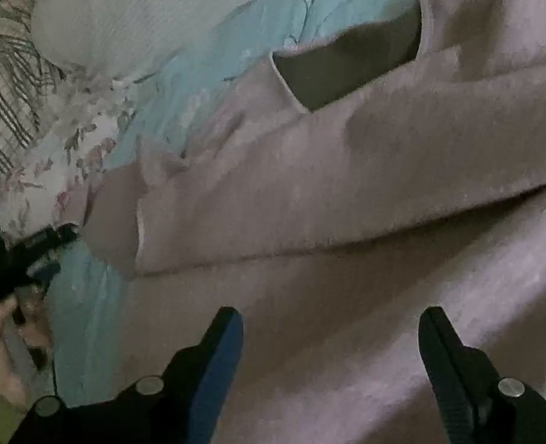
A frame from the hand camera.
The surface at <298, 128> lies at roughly 300 mm from the camera.
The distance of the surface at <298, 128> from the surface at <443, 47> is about 133 mm.
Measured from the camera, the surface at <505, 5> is 174 mm away.
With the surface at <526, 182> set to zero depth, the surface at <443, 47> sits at 97 mm.
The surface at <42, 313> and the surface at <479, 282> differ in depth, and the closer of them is the surface at <479, 282>.
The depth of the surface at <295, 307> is 219 mm.
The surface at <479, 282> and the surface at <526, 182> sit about 49 mm from each other.
